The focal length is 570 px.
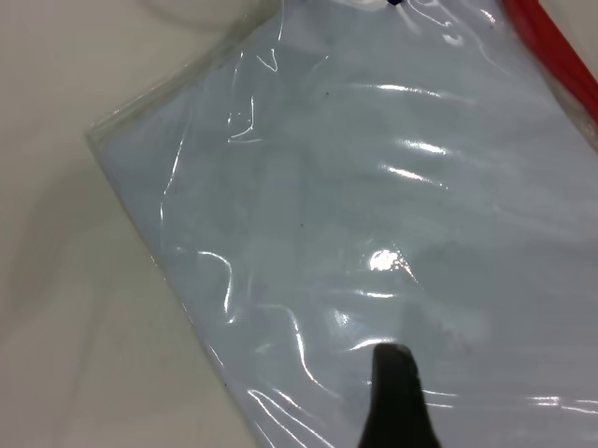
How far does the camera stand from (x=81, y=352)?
324 millimetres

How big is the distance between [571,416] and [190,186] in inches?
9.00

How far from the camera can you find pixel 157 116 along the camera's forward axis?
33.1 centimetres

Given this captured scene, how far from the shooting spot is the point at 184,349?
314mm

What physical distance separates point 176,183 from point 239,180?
37 millimetres

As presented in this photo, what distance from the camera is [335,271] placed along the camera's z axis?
0.30 m

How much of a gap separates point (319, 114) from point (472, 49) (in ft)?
0.28

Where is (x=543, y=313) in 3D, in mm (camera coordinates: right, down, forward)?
(123, 42, 282)

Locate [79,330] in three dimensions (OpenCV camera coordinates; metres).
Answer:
(-0.122, 0.058, 0.326)

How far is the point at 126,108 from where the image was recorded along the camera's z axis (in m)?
0.34

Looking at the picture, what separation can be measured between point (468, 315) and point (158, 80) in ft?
0.71

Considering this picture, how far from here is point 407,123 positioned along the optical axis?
0.30m

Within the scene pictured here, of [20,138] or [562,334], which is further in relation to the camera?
[20,138]

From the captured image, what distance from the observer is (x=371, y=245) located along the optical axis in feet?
0.98

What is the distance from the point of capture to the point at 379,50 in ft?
1.02

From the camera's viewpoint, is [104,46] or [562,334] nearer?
[562,334]

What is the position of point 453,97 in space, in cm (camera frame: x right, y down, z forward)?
(8.4, -6.9, 30.0)

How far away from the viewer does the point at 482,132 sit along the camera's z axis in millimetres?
296

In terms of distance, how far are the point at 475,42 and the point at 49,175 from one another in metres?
0.25

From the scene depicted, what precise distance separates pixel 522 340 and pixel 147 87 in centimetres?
24.7
